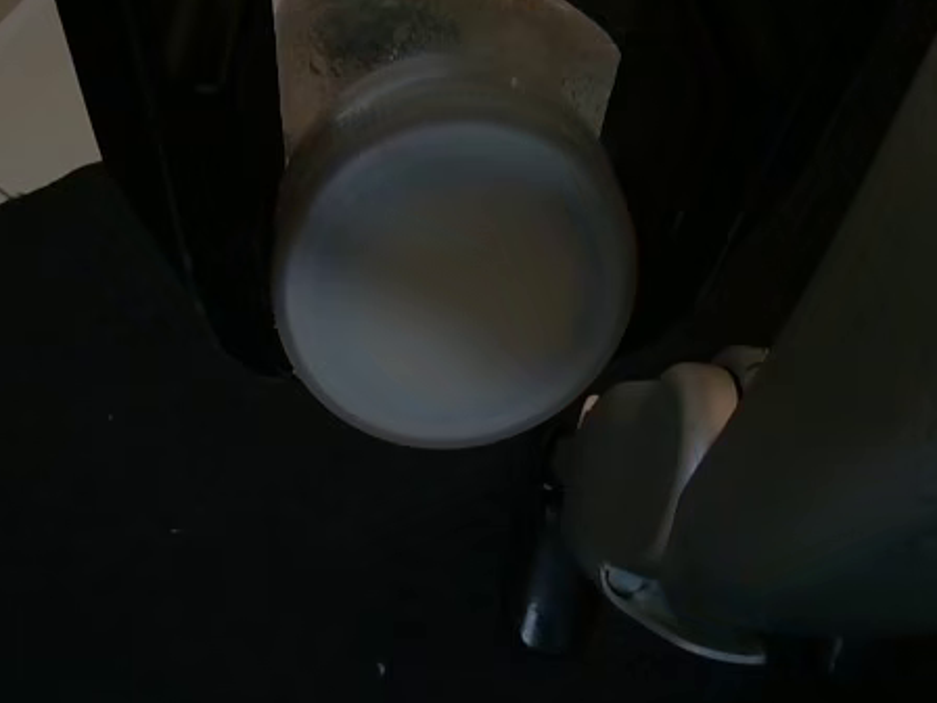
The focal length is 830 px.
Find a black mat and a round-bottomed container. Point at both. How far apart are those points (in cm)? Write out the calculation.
Black mat: at (109, 635), depth: about 55.2 cm
Round-bottomed container: at (450, 260), depth: about 7.8 cm
Gap across the image: about 22.1 cm
Depth gap = 55.2 - 7.8 = 47.4 cm
Straight-line distance = sqrt(gap across the image^2 + depth gap^2) = sqrt(22.1^2 + 47.4^2) = 52.3 cm
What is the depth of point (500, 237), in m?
0.077
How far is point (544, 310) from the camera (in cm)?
8.2
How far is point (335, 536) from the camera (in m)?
0.554
